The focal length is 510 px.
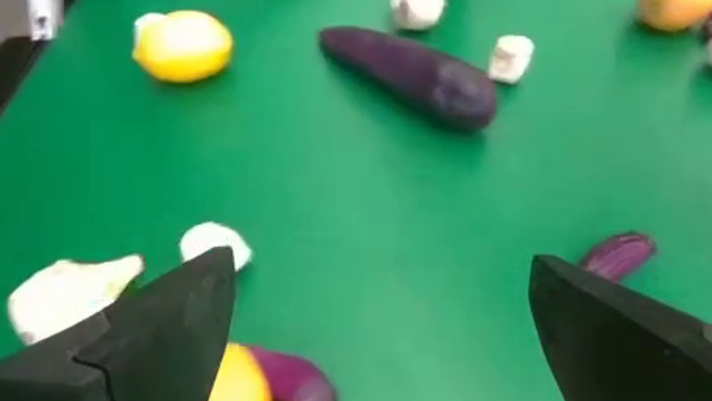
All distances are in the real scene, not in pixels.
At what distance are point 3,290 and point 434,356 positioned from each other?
24.0 cm

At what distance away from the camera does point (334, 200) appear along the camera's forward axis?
0.315 m

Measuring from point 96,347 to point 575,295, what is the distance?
77 millimetres

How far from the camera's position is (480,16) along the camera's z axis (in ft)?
1.447

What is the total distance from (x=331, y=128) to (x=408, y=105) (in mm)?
60

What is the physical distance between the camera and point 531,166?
330 mm

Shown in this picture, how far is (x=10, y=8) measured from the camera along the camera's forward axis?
217.5cm

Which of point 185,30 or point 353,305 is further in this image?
point 185,30

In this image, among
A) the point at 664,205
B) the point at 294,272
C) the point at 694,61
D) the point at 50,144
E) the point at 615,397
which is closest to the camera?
the point at 615,397

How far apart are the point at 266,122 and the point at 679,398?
32.1 cm

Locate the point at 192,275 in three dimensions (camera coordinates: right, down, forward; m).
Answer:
(-0.029, 0.013, 0.088)

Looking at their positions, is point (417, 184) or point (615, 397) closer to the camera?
point (615, 397)

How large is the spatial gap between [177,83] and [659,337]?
1.259ft

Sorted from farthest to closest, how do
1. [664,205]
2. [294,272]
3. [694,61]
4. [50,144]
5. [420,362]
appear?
[694,61], [50,144], [664,205], [294,272], [420,362]

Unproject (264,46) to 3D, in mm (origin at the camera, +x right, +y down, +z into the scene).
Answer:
(-77, -131, 420)

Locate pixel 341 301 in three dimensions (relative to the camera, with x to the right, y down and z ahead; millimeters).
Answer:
(-8, 54, 273)

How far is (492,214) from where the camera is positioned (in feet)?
1.006

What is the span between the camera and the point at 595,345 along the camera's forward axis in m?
0.086

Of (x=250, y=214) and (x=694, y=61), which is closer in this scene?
(x=250, y=214)

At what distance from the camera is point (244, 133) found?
35.3 cm

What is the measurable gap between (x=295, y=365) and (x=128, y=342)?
177 mm

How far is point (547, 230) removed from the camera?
29.9 cm

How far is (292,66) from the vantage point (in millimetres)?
402
